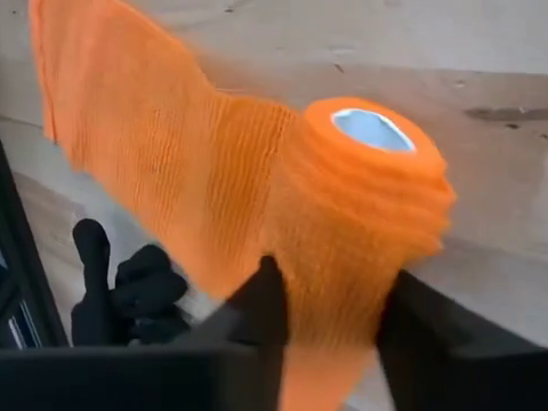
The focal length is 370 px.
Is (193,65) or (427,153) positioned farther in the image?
(193,65)

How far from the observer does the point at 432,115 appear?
86mm

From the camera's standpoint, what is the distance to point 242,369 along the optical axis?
0.160ft

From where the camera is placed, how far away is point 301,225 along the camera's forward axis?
0.286ft

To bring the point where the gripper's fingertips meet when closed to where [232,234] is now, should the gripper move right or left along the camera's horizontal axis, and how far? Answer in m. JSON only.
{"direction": "left", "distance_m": 0.033}

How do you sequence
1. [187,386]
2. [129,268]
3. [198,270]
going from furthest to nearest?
[129,268], [198,270], [187,386]

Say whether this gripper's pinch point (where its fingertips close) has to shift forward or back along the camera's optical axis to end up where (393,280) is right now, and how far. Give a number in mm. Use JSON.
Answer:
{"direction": "back", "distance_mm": 24}

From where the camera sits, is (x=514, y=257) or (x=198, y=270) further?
(x=198, y=270)

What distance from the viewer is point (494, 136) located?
7.9cm

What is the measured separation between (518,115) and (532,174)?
13mm

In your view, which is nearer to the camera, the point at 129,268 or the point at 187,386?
the point at 187,386

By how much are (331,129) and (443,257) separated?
0.151 ft

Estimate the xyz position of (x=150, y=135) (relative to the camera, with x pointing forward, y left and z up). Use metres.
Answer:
(0.163, 0.053, 0.030)

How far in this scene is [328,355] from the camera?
0.306 ft

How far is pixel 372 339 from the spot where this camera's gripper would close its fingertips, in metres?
0.02

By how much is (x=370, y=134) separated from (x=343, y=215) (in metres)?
0.02

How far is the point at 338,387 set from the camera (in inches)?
3.96

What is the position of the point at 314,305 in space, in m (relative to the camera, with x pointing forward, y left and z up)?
(0.087, -0.010, -0.024)

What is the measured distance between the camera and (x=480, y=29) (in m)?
0.07

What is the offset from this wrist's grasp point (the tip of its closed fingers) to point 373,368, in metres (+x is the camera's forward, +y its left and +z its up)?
(0.019, -0.018, -0.038)

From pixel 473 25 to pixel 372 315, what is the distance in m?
0.07

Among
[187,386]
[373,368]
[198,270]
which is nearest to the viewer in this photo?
[187,386]

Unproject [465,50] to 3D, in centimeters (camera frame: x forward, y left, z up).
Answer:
(7.7, -4.1, 3.3)

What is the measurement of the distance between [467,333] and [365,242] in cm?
2.9

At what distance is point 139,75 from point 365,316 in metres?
0.13

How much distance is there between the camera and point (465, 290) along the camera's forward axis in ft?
0.31

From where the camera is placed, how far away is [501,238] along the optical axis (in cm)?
8.5
